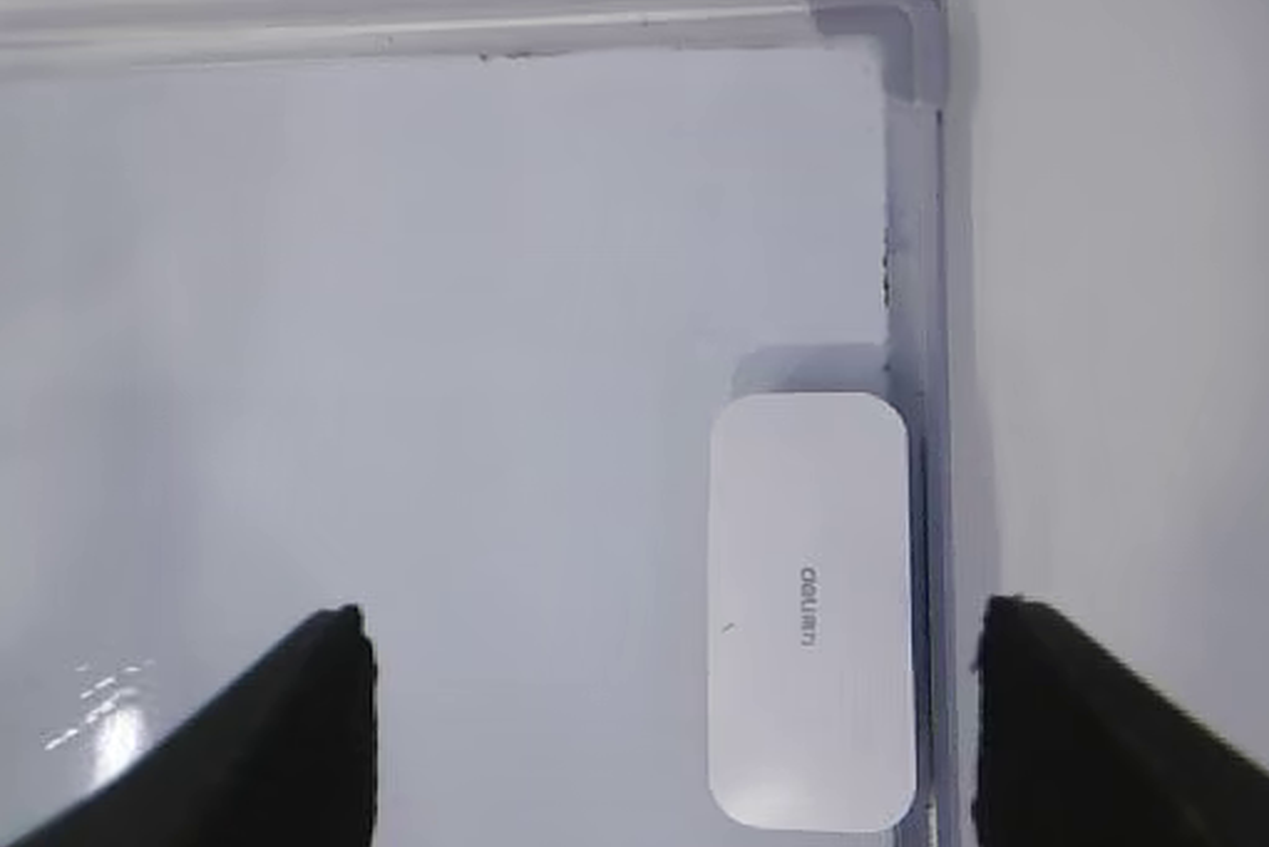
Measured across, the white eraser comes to 6.0 centimeters.
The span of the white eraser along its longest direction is 13.0 centimeters.
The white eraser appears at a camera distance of 36.7 centimeters.
